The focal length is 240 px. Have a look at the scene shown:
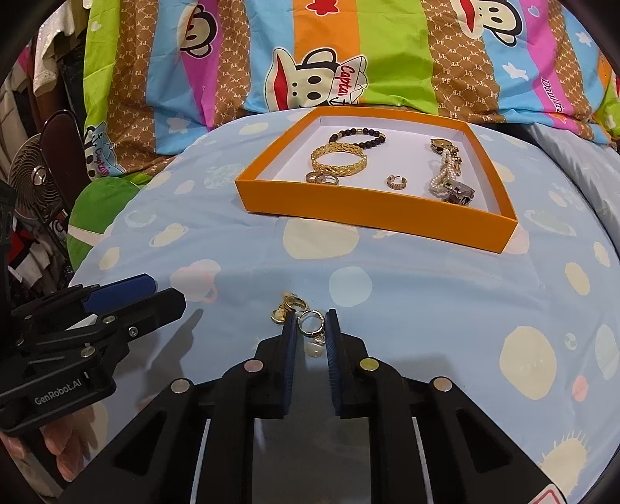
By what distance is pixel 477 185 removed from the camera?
18.5 cm

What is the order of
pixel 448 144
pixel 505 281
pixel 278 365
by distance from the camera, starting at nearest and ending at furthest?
pixel 278 365 < pixel 505 281 < pixel 448 144

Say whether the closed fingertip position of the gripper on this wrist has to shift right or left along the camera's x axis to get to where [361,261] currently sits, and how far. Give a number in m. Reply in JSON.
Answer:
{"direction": "right", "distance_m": 0.030}

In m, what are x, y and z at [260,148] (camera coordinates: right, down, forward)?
(-0.067, -0.149, 0.288)

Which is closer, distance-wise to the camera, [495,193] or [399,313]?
[399,313]

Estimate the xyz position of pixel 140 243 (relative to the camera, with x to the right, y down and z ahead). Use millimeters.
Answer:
(-179, -18, 205)

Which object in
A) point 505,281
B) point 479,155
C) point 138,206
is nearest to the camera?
point 505,281

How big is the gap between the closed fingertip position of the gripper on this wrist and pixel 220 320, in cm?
5.8

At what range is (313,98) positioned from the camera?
1.315 ft

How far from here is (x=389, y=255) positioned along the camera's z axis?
149 millimetres

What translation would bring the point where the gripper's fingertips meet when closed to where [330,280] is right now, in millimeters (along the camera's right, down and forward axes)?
(10, -25, 16)

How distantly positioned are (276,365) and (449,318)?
96 millimetres

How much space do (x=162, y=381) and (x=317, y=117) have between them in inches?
13.54

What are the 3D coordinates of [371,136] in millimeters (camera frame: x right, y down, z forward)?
(76, -158, 270)

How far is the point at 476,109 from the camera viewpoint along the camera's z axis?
313 mm

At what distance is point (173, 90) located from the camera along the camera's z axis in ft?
1.333

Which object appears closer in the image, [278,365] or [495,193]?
[278,365]

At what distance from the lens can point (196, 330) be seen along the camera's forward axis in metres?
0.136

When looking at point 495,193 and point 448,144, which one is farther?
point 448,144

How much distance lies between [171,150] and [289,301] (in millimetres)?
567

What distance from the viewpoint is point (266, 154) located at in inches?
8.13

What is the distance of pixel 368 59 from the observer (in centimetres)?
33.6

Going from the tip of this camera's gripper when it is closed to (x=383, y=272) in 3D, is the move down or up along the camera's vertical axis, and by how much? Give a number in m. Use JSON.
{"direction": "up", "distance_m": 0.029}

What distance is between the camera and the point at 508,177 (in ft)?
0.631

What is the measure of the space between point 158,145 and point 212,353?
573mm

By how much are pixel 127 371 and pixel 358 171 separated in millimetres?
259

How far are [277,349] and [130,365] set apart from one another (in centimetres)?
12.6
